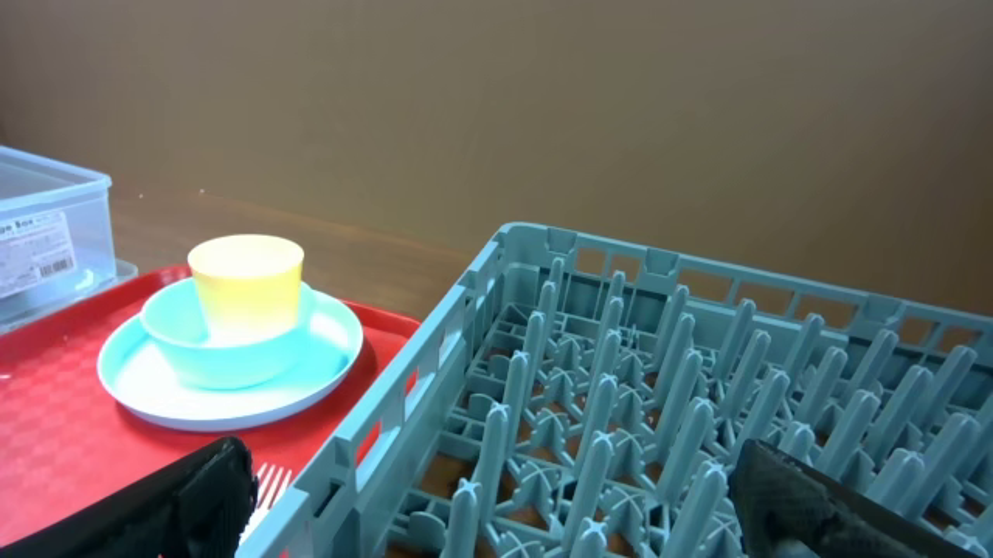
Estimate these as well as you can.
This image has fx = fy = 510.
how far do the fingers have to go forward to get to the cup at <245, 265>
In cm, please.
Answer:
27
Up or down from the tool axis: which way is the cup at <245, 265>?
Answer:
down
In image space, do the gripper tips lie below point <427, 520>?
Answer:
no
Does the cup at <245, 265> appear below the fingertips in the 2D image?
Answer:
no
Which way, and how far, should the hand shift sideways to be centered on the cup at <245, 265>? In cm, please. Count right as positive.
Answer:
-18
